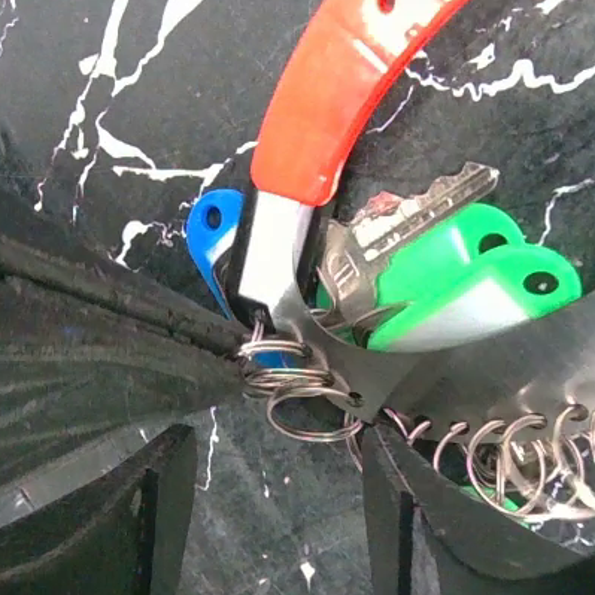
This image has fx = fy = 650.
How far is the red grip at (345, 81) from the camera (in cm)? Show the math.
Actual span ≈ 1.8 cm
Opposite edges: (296, 47), (377, 103)
Span in the image = √((377 - 296)² + (103 - 47)²) = 98 px
Depth = focal length · actual span / span in the image = 650 · 1.8 / 98 = 11.9 cm
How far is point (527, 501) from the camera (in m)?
0.142
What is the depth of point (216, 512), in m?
0.194
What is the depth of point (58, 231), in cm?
11.5
